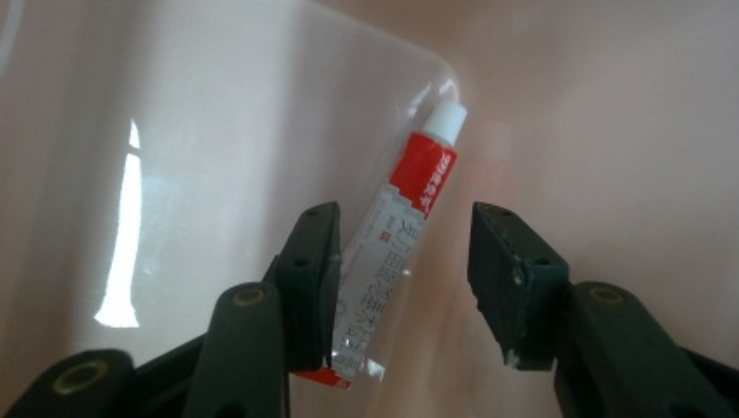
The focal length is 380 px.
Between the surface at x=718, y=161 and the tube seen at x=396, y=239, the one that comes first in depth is the surface at x=718, y=161.
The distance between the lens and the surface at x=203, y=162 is 141 millimetres.
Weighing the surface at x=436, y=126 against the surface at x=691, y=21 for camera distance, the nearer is the surface at x=691, y=21.
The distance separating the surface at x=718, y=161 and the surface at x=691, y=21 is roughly 31 millimetres.
